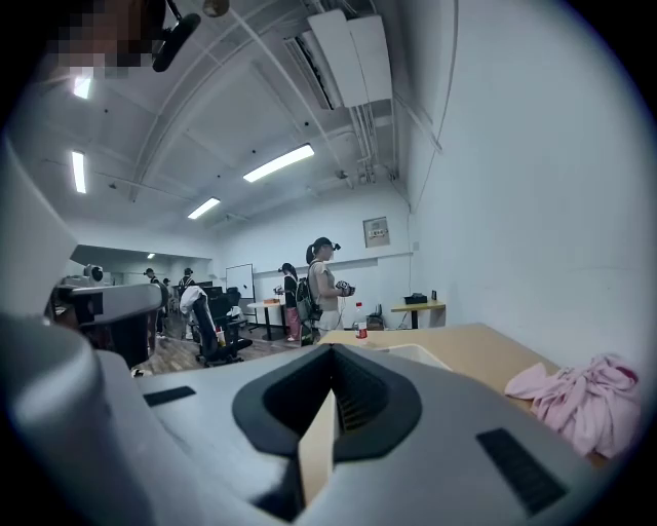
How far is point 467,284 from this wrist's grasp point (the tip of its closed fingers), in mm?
1348

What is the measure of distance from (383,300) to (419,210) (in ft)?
5.556

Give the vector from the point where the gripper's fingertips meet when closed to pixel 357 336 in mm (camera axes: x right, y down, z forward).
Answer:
(148, 317, 680)

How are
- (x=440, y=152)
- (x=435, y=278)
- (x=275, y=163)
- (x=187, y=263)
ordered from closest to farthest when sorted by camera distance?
(x=440, y=152) → (x=435, y=278) → (x=275, y=163) → (x=187, y=263)

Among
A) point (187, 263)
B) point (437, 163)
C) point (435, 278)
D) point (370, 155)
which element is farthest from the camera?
point (187, 263)

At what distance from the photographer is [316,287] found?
1465 millimetres

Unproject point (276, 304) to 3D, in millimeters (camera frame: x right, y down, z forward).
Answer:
(-1084, 741, 2943)

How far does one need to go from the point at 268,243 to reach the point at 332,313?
2924mm

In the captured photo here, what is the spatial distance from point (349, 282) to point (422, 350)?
271.0 cm

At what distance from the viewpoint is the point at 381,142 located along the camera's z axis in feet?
6.654

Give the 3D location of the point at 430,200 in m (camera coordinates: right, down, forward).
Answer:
(1.136, -0.761, 1.525)

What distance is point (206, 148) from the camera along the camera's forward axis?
1.832 m

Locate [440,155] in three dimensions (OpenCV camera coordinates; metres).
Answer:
(0.917, -0.936, 0.975)

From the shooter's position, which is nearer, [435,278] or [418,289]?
[435,278]

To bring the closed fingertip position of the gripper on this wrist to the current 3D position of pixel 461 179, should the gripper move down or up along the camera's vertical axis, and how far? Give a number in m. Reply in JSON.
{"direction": "up", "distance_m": 0.657}

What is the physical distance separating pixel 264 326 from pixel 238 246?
236.6cm

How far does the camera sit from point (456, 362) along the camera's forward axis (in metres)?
0.445

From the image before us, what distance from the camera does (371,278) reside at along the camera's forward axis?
9.594ft

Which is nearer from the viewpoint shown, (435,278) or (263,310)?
(435,278)

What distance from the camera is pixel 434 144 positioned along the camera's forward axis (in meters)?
0.949

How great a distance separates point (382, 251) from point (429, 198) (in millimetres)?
1400

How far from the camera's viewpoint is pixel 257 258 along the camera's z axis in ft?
12.522

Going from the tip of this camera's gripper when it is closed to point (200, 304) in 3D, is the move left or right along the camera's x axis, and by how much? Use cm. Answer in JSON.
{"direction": "left", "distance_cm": 137.7}

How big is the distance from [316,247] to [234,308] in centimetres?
322.6

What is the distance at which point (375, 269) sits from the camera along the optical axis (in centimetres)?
290.1

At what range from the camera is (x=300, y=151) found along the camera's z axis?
5.810 feet

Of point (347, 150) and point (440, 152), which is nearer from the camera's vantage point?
point (440, 152)
